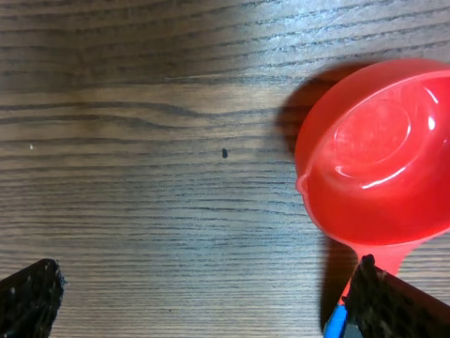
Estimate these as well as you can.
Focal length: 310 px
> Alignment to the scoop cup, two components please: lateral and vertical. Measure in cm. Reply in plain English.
Lining up the fingers on the scoop cup means moving them 7.7 centimetres right and 2.8 centimetres up.
